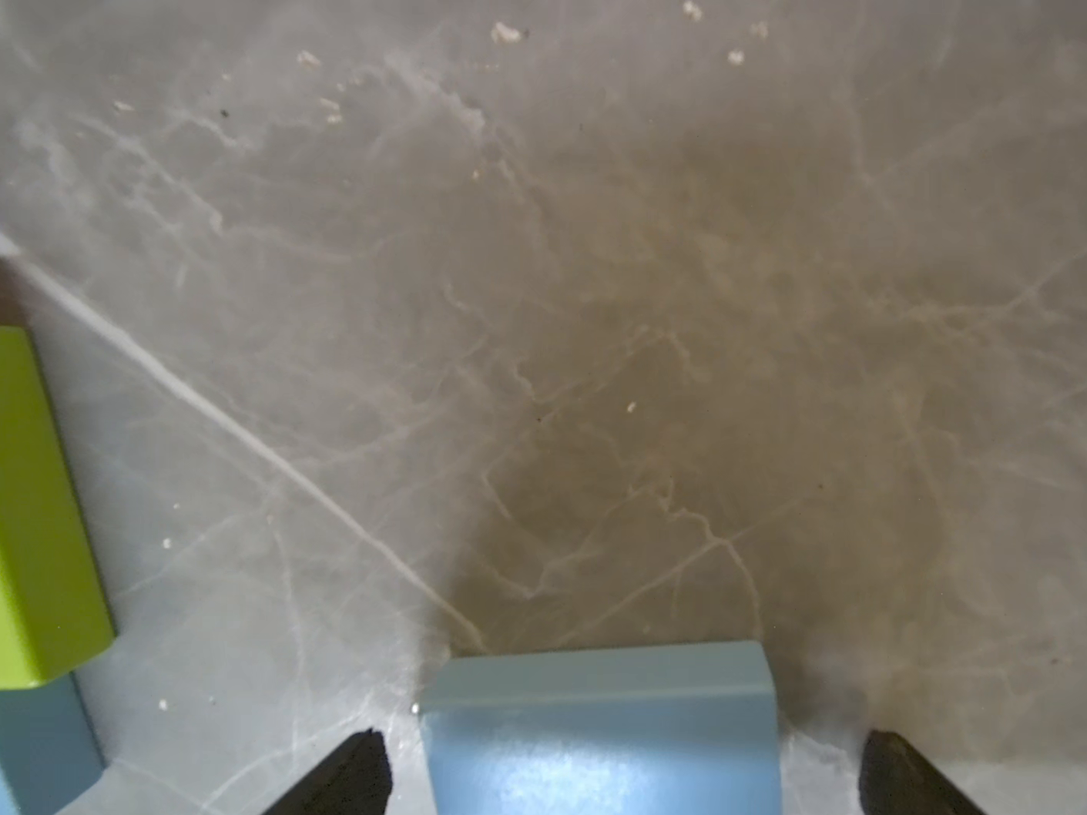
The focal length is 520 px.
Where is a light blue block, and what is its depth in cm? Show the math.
Position in the image: (584, 749)
Edge pixels: (427, 758), (778, 741)
Apparent size = sqrt((778 - 427)^2 + (758 - 741)^2) = 351 px
Physical size: about 6.1 cm
Depth = focal length * physical size / apparent size = 520 * 6.1 / 351 = 9.0 cm
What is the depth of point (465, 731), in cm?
9.0
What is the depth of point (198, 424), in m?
0.10
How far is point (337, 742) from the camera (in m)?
0.11
